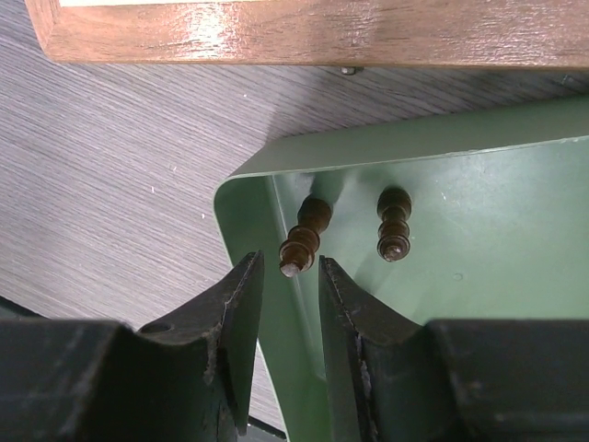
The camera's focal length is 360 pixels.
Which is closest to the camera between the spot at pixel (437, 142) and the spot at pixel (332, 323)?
The closer one is the spot at pixel (332, 323).

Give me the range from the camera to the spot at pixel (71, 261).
About 26.8 centimetres from the camera.

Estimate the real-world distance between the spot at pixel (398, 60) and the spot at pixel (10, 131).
That's roughly 23.5 centimetres.

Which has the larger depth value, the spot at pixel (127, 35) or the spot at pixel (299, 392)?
The spot at pixel (299, 392) is further.

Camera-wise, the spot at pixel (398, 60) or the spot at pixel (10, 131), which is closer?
Closer: the spot at pixel (398, 60)

